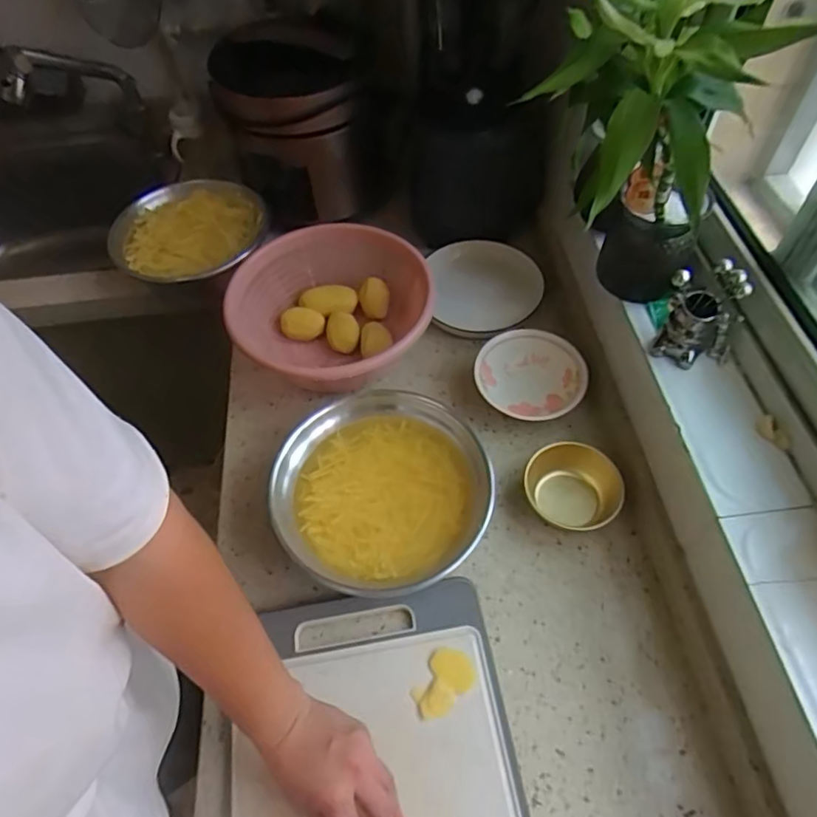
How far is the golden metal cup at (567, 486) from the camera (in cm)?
71.1
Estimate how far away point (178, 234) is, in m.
0.910
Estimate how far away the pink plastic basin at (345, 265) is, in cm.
83.9
